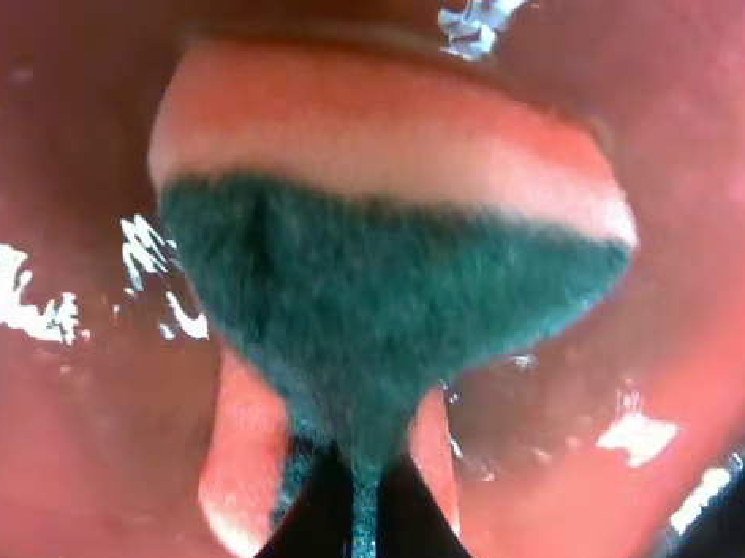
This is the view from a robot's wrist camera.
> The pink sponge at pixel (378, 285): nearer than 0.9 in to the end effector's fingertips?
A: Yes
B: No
B
